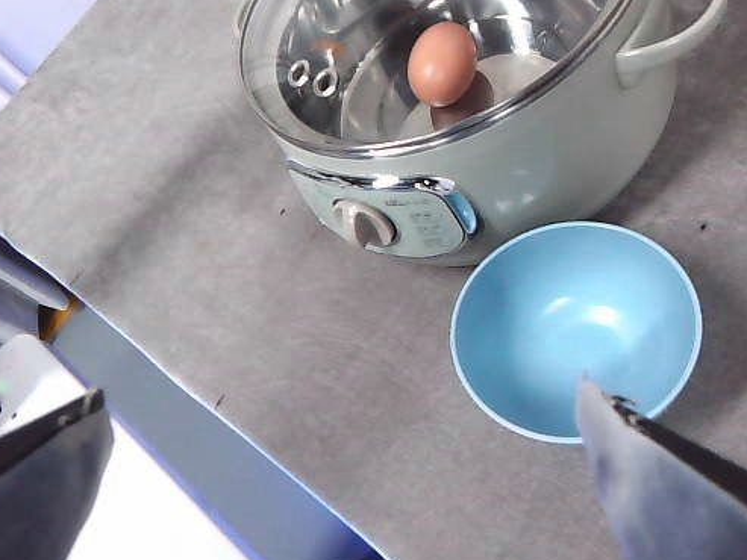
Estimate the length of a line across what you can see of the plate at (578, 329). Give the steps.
Physical span ≈ 12.1 cm
Edge pixels: (456, 373), (693, 287)
Apparent span = √((693 − 456)² + (373 − 287)²) = 252 px
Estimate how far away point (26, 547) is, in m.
0.101
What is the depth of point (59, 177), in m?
0.705
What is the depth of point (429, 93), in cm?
43.7
